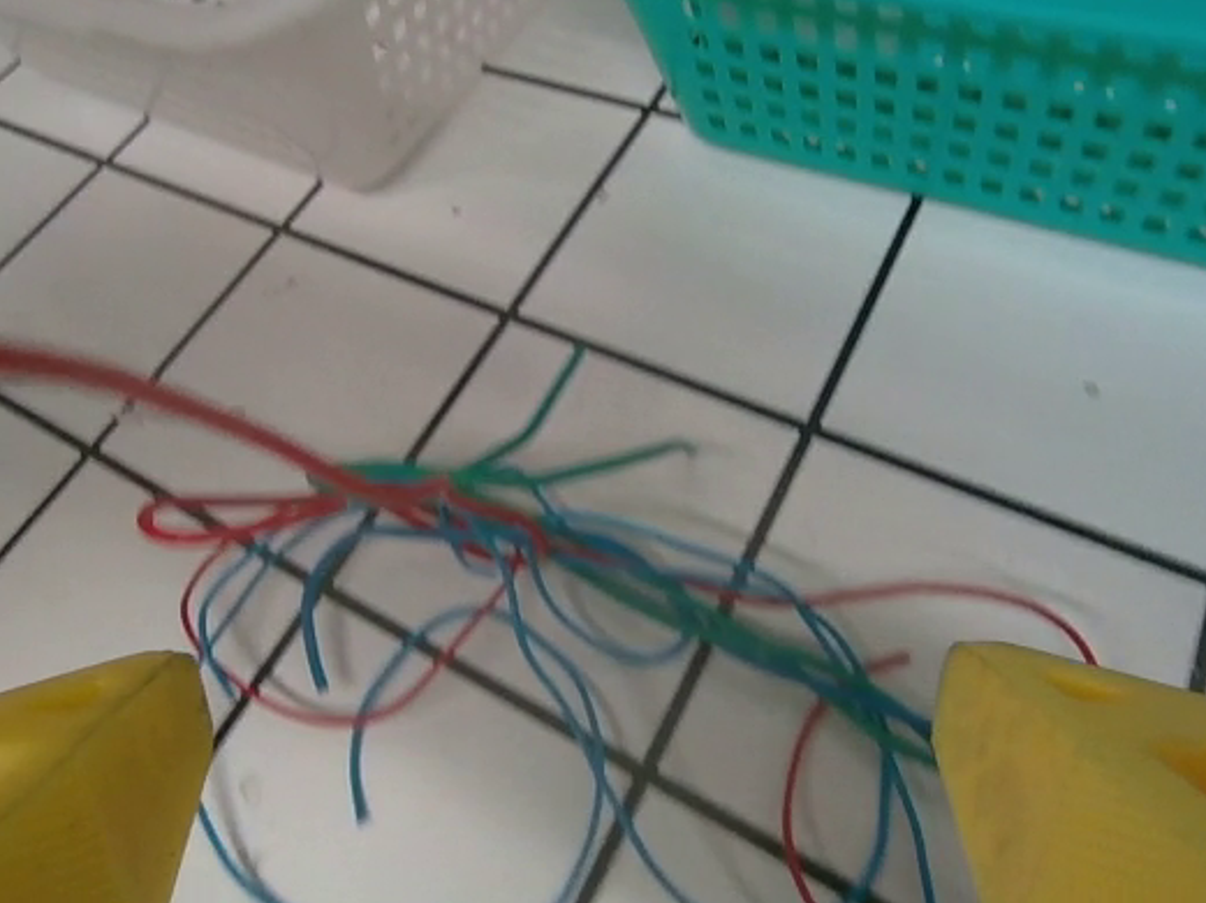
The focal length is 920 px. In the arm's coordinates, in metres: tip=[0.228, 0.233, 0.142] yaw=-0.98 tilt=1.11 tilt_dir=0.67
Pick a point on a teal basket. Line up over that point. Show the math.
Teal basket: pixel (1005, 3)
Spot straight below the gripper: (677, 872)
Offset right in the image: about 0.087 m
Offset up in the image: about 0.137 m
Image right, in the arm's axes = (cos(yaw), sin(yaw)) = (cos(-0.98), sin(-0.98)) = (0.557, -0.830)
Image up, in the arm's axes = (-sin(yaw), cos(yaw)) = (0.830, 0.557)
Move = offset right * image right + offset up * image up = 0.087 * (0.557, -0.830) + 0.137 * (0.830, 0.557) = (0.162, 0.004) m
Target = tip + move = (0.228, 0.233) + (0.162, 0.004) = (0.390, 0.237) m
Length of the move = sqrt(0.162^2 + 0.004^2) = 0.162 m
Already lined up (within 0.02 m)? 0.162 >= 0.02, so no
